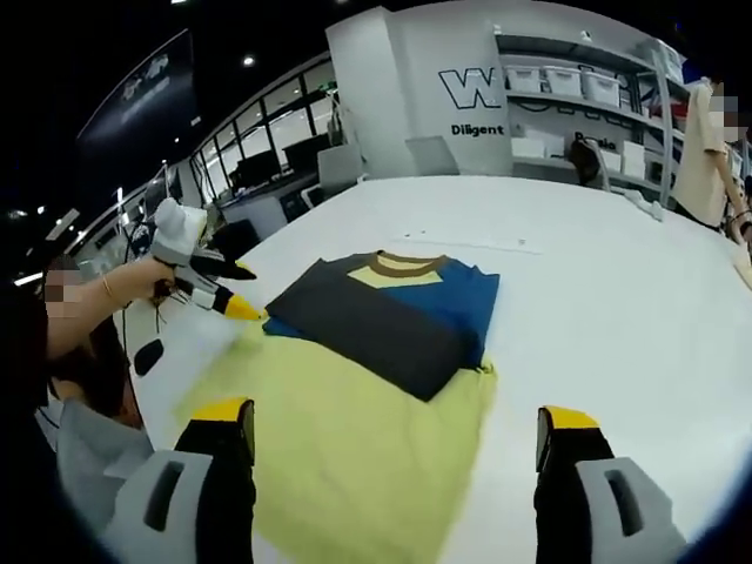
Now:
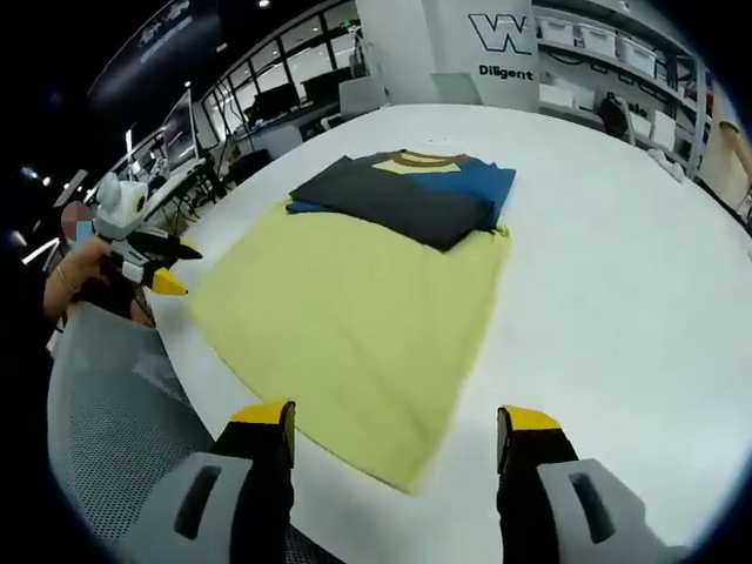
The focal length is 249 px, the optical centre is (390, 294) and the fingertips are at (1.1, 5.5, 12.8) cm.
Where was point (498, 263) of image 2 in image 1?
[483, 412]
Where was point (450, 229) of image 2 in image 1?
[432, 374]
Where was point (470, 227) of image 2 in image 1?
[453, 369]
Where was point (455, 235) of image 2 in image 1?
[437, 382]
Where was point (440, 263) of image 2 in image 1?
[423, 416]
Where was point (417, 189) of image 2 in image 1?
[395, 313]
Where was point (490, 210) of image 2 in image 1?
[474, 346]
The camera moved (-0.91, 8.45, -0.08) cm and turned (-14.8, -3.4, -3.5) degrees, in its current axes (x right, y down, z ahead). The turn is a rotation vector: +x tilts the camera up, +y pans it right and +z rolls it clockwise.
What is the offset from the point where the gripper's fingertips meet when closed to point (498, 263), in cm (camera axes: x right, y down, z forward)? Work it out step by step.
Same point in image 1: (483, 412)
Lens distortion: too large to triangulate
Depth ≈ 20.9 cm
Right of the camera ≈ 9.8 cm
Down from the camera ≈ -2.8 cm
From the fingertips = (right, down, depth) − fingertips = (9.8, -2.8, 20.9) − (1.1, 5.5, 12.8) = (8.7, -8.3, 8.1) cm
Is that point where the fingertips would close? no
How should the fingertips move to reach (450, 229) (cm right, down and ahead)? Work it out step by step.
Same point in image 1: (432, 374)
Lens distortion: too large to triangulate
Depth ≈ 23.9 cm
Right of the camera ≈ 6.0 cm
Down from the camera ≈ -6.6 cm
From the fingertips = (right, down, depth) − fingertips = (6.0, -6.6, 23.9) − (1.1, 5.5, 12.8) = (4.9, -12.1, 11.1) cm
Is that point where the fingertips would close? no
